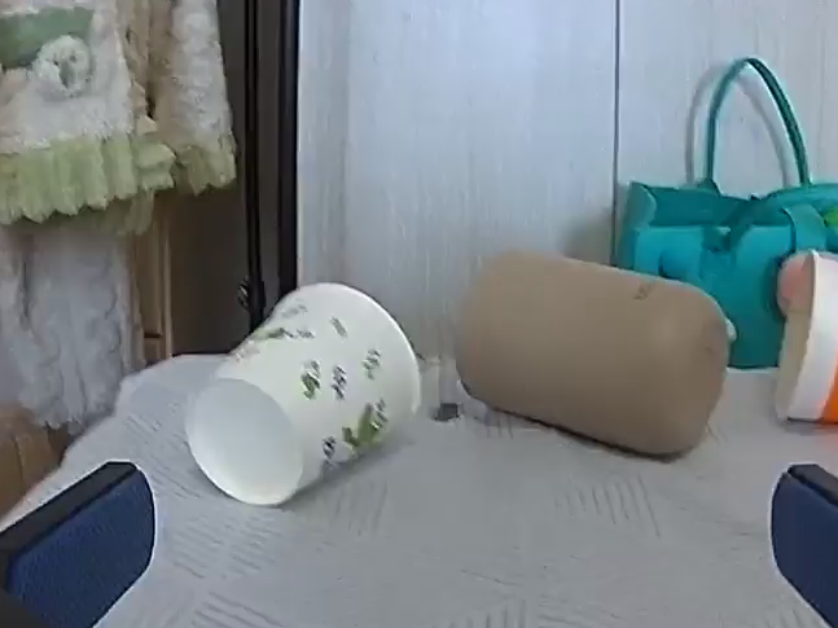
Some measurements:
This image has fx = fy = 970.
### Which way must the camera pan, right or left, for the teal bag at pixel x=688, y=233 to arrive at the middle of the frame? Return JSON.
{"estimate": "right"}

### To move the teal bag at pixel x=688, y=233 toward the middle of the image, do I slide it right or left? Return JSON.
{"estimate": "left"}

